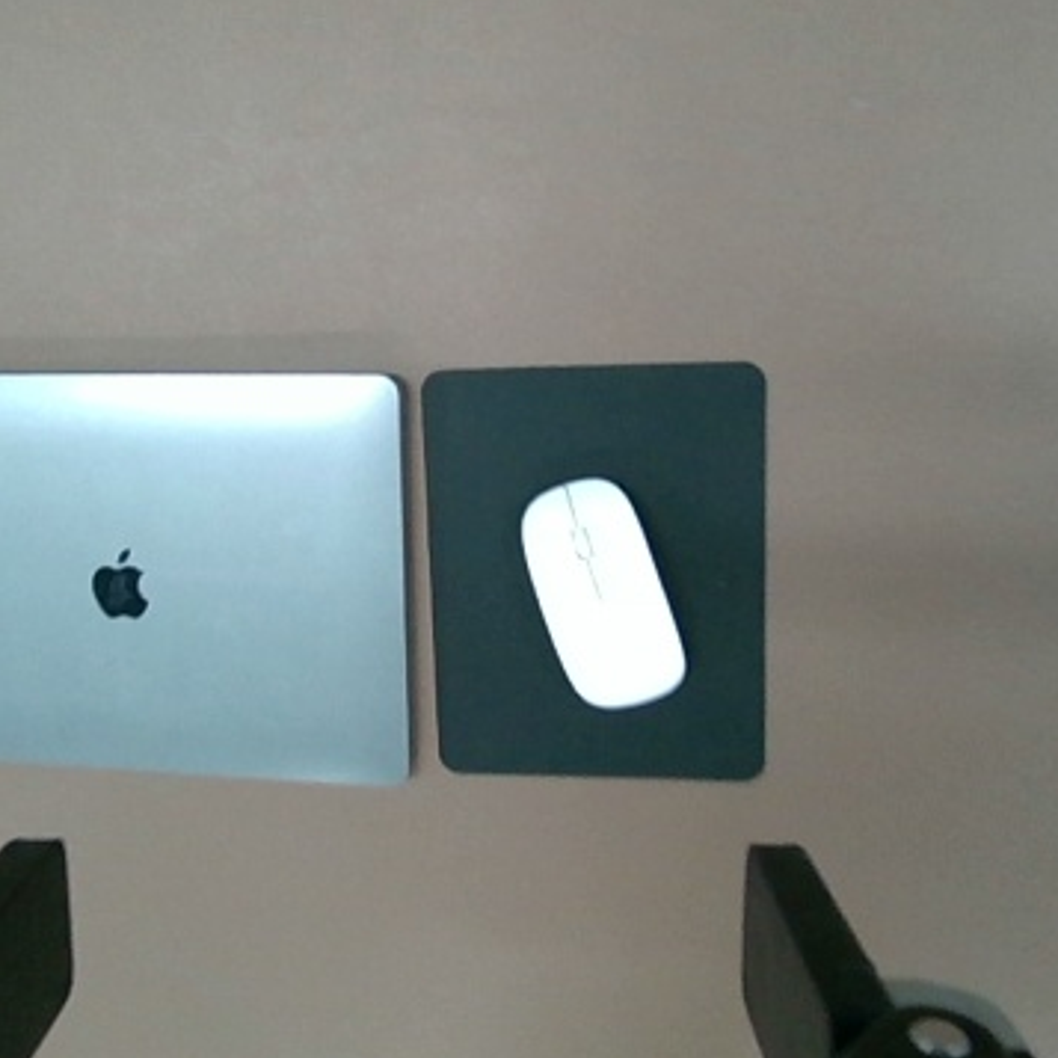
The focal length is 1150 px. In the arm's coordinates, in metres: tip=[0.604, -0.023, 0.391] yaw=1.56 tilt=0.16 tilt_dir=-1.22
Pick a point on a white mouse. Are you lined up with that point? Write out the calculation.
White mouse: at (591, 561)
Going straight down, the gripper lands at: (580, 480)
Gap right in the image ~ 0.005 m
Gap up in the image ~ -0.036 m
Image right, in the arm's axes = (cos(yaw), sin(yaw)) = (cos(1.56), sin(1.56)) = (0.011, 1.000)
Image up, in the arm's axes = (-sin(yaw), cos(yaw)) = (-1.000, 0.011)
Move = gap right * image right + gap up * image up = 0.005 * (0.011, 1.000) + (-0.036) * (-1.000, 0.011) = (0.036, 0.005) m
Target = tip + move = (0.604, -0.023) + (0.036, 0.005) = (0.640, -0.018) m
Distance to move = sqrt(0.036**2 + 0.005**2) = 0.036 m
Lined up (within 0.02 m)? 0.036 >= 0.02, so no
